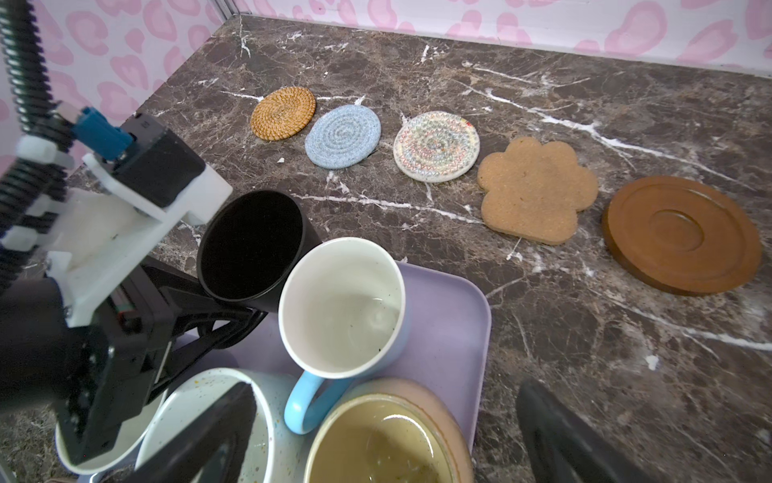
How far left or right, up or down, and forward or back must the fingertips move to reach the paw coaster located at (537, 185)?

0.168 metres right / 0.007 metres up / 0.220 metres forward.

How far left or right, up or down, and forward or back must the fingertips move to reach the orange-tan woven round coaster located at (282, 114)?

0.150 metres left / 0.062 metres up / 0.395 metres forward.

How much farther forward along the tool axis is the black mug located at (261, 235) than the fingertips?

Roughly 0.160 metres.

Left/right offset of the black mug located at (261, 235) with respect to the end effector?

0.107 metres left.

